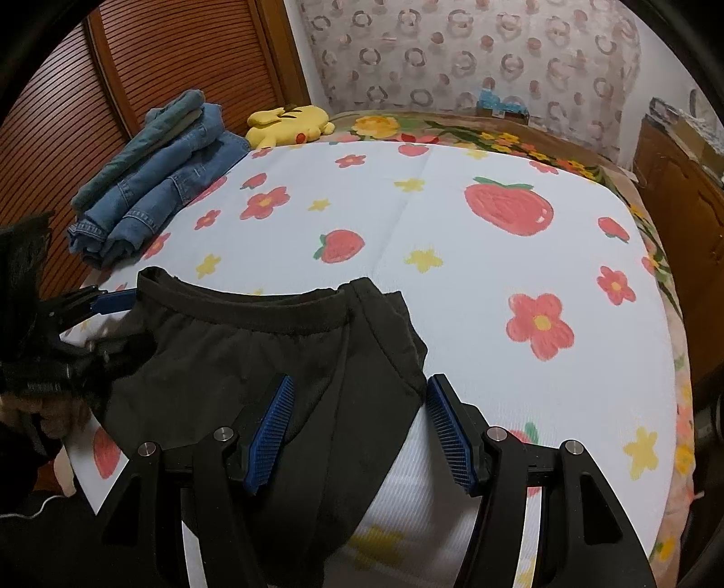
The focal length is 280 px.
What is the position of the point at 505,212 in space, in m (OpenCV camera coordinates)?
(0.118, -0.078, 0.197)

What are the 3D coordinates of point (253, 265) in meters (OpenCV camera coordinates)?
(-0.083, -0.034, 0.208)

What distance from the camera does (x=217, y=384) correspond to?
0.445 feet

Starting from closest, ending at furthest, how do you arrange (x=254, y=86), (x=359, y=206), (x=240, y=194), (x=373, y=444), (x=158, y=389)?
1. (x=373, y=444)
2. (x=158, y=389)
3. (x=359, y=206)
4. (x=240, y=194)
5. (x=254, y=86)

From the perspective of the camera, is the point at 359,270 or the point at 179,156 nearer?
the point at 359,270

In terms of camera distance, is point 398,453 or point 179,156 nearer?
point 398,453

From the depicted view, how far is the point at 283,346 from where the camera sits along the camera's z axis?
14.4 centimetres

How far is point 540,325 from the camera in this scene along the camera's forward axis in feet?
0.433

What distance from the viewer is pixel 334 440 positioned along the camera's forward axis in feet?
0.360

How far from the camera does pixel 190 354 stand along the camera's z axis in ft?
0.483

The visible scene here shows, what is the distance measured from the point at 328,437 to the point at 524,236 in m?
0.184

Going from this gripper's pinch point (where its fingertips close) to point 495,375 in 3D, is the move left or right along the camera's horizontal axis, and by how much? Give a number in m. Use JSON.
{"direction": "right", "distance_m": 0.065}

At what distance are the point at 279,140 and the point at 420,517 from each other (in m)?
1.044

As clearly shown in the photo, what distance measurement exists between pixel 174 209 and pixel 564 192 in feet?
1.479

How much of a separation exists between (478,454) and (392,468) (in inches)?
2.03

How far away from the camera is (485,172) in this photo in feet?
0.780

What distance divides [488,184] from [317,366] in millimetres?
219

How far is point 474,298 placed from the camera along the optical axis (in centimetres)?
15.2

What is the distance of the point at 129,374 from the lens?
0.470 feet

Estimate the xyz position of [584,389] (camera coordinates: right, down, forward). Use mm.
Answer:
(116, 41, 107)

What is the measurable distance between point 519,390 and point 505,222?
0.436 ft

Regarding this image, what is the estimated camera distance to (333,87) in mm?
1623

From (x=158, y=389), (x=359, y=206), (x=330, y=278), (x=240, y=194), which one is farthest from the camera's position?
(x=240, y=194)

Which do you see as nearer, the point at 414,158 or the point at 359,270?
the point at 359,270

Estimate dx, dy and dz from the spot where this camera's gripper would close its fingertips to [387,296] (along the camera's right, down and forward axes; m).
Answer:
(0.014, -0.043, 0.026)

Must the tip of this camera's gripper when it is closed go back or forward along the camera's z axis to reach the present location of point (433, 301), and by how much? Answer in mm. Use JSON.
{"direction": "forward", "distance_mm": 27}

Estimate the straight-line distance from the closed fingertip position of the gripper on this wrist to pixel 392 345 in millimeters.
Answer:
24
